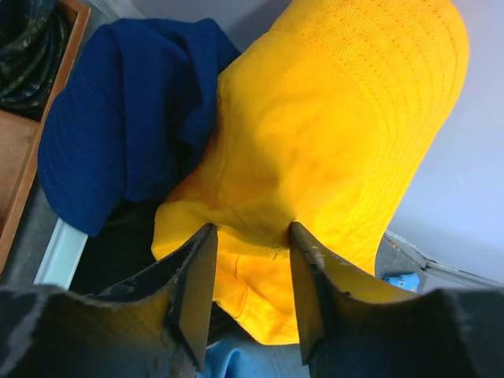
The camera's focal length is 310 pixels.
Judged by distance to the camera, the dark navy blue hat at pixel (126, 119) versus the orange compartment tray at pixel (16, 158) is closer.
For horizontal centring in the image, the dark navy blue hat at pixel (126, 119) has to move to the right.
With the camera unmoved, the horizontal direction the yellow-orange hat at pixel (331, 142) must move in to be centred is left.
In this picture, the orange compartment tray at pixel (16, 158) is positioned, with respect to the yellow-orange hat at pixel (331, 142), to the left.
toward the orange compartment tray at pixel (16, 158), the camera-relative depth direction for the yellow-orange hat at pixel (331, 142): farther
